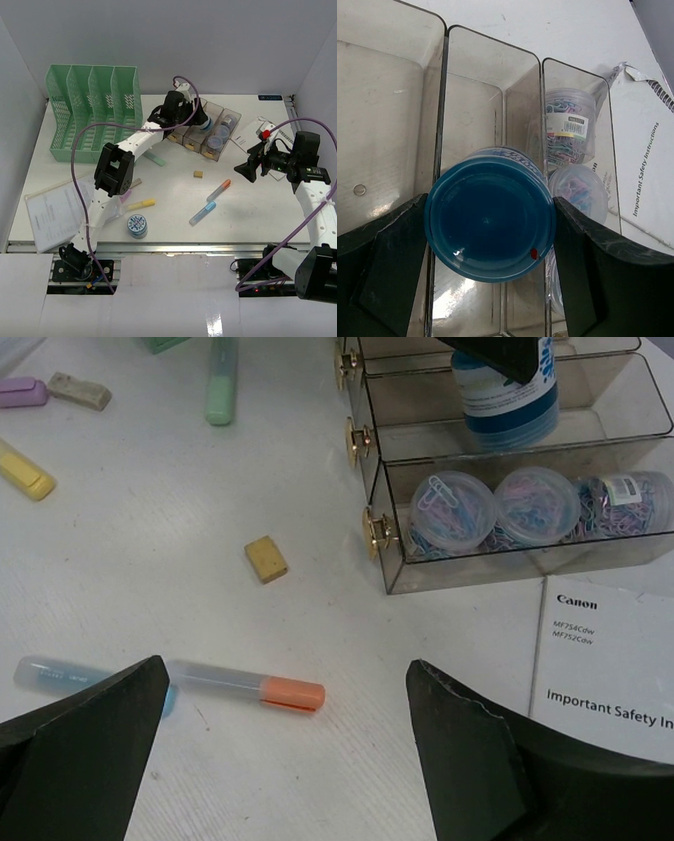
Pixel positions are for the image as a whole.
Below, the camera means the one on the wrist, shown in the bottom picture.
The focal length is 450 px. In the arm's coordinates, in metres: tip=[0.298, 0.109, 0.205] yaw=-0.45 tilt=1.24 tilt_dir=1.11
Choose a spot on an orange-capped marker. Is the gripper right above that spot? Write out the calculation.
Orange-capped marker: pixel (248, 683)
Where the gripper would land: (292, 733)
Error right in the picture ≈ -0.032 m
Error up in the picture ≈ 0.032 m
Picture right, in the arm's axes = (cos(yaw), sin(yaw)) = (cos(-0.45), sin(-0.45)) = (0.900, -0.435)
Picture up, in the arm's axes = (-sin(yaw), cos(yaw)) = (0.435, 0.900)
Move = error right * picture right + error up * picture up = -0.032 * (0.900, -0.435) + 0.032 * (0.435, 0.900) = (-0.015, 0.043) m
New position = tip + move = (0.298, 0.109) + (-0.015, 0.043) = (0.283, 0.152) m
Distance to move = sqrt((-0.015)^2 + 0.043^2) = 0.046 m
Lined up (within 0.02 m)? 0.046 >= 0.02, so no
